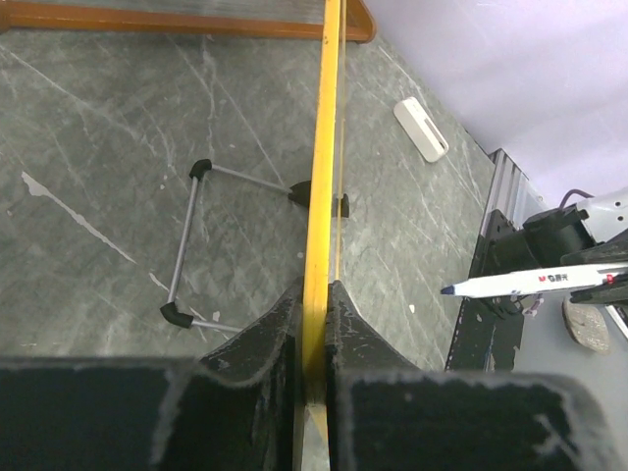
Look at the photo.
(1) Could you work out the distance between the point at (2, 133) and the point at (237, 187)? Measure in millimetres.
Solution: 185 mm
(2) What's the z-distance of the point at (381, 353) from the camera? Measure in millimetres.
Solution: 85 mm
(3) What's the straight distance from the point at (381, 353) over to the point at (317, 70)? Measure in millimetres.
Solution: 545 mm
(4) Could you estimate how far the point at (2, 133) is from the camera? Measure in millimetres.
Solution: 318 mm
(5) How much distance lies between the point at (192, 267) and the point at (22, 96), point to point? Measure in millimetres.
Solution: 183 mm
